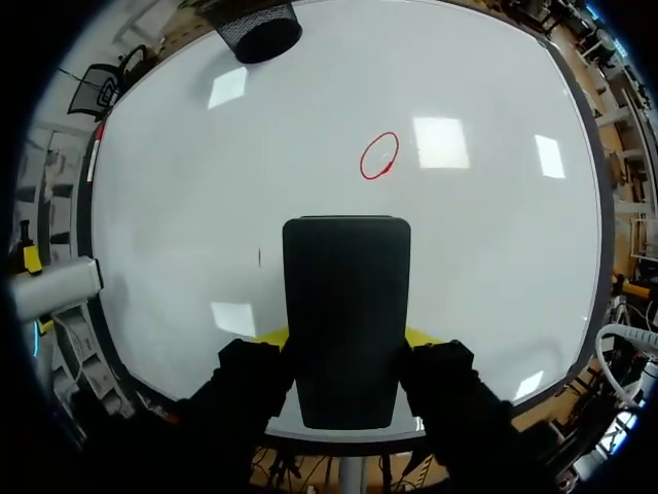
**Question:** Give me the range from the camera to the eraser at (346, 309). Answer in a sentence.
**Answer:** It's about 84 millimetres away.

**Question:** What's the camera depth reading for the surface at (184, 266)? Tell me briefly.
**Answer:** About 184 millimetres from the camera.

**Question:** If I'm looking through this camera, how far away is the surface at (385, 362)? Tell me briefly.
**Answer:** 86 millimetres or so.

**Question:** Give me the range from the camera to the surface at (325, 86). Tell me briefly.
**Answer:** Around 156 millimetres.

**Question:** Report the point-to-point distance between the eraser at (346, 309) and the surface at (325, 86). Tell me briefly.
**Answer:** 185 millimetres

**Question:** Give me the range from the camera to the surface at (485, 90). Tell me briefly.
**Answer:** Maybe 141 millimetres.

